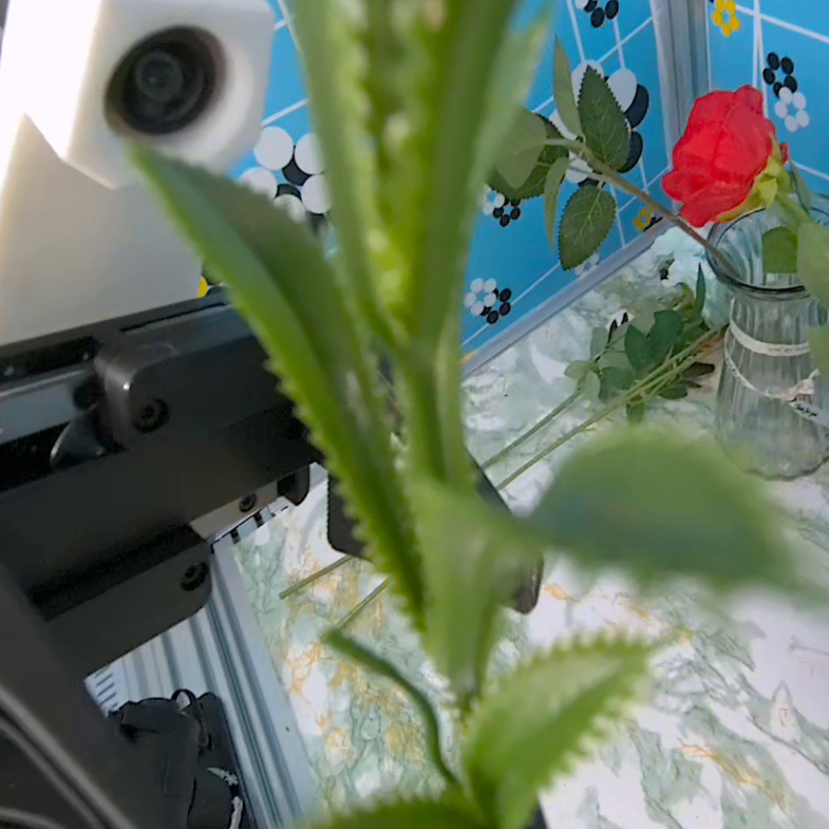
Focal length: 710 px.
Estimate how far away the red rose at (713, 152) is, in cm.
39.9
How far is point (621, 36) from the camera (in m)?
0.751
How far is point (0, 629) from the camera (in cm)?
10.7
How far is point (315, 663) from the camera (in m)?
0.625
